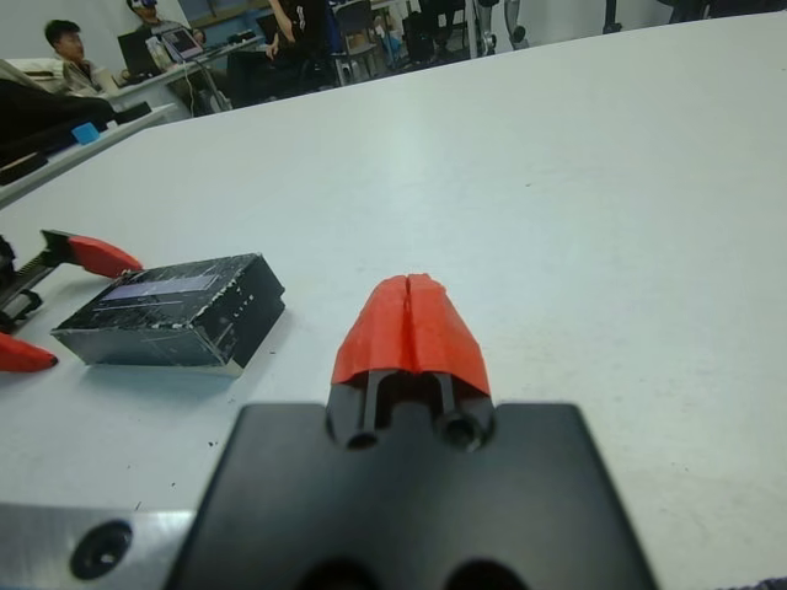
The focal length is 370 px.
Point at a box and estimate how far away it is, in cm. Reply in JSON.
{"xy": [172, 327], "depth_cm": 15.3}
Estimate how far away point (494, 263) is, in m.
0.18
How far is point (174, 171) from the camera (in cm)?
44.1
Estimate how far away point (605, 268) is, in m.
0.16
